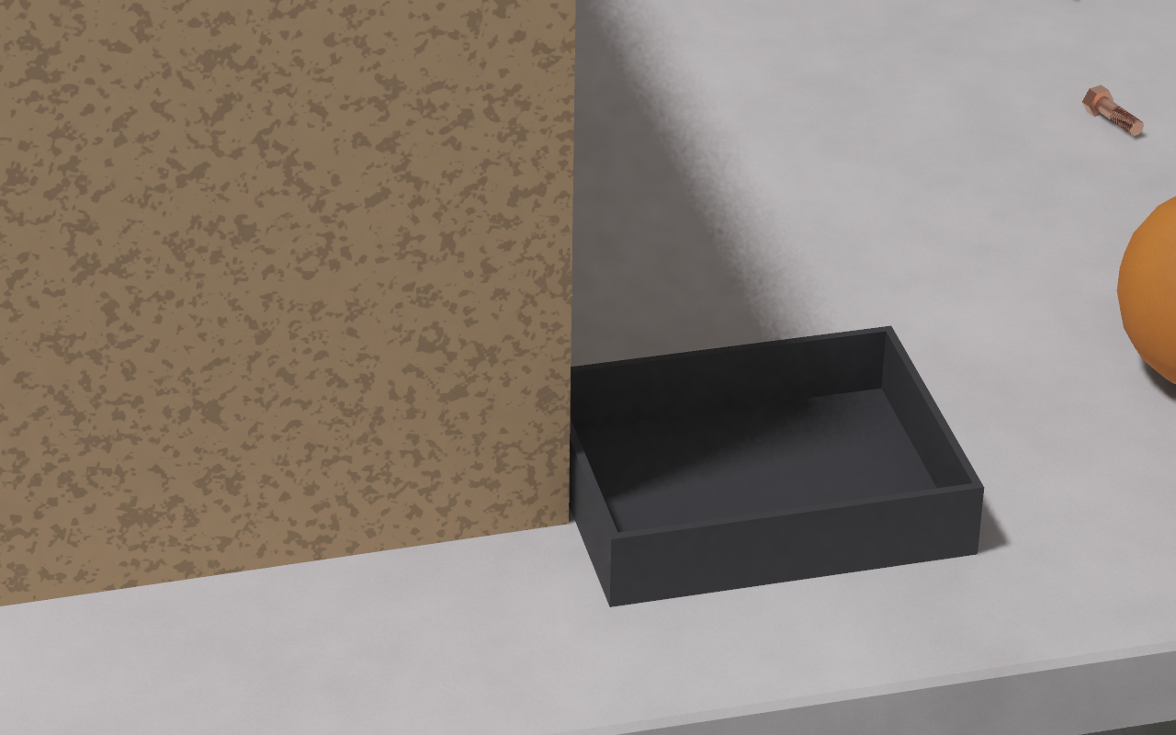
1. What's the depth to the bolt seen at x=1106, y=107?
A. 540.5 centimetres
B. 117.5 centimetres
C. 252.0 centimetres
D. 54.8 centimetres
B
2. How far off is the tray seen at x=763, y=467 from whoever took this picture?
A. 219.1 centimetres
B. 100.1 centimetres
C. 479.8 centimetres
B
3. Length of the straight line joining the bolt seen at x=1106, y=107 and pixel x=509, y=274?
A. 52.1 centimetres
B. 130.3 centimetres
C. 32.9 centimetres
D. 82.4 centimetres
C
